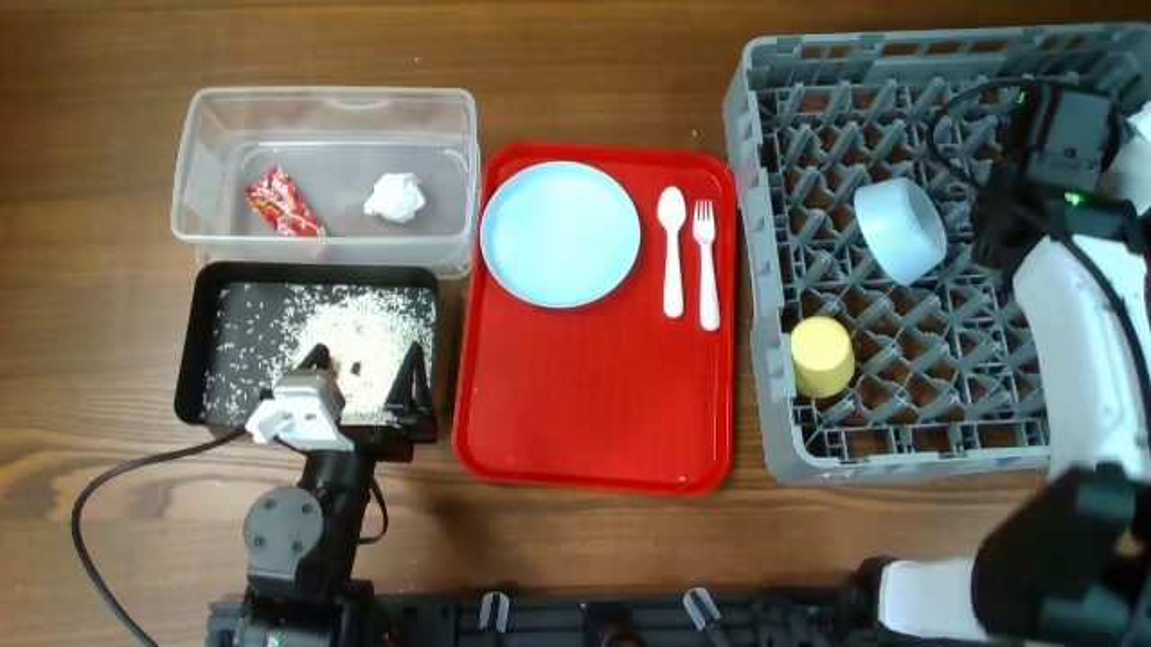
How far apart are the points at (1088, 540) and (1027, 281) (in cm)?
19.1
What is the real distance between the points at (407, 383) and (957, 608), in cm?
44.6
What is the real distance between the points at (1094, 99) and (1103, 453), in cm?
28.0
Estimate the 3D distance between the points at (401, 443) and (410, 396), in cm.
5.2
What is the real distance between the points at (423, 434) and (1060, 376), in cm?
47.7
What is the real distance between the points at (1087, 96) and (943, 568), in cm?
34.7
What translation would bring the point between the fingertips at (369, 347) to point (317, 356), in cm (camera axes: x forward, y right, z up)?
0.4, -4.9, -0.8
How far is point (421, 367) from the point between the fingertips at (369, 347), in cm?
5.6
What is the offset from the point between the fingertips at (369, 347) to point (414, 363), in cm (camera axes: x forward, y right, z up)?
-3.3, 4.7, -1.3
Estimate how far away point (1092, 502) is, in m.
0.405
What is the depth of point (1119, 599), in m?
0.438
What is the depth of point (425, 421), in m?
0.700
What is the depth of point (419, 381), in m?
0.730
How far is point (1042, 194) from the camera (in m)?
0.544
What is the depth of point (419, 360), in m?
0.731
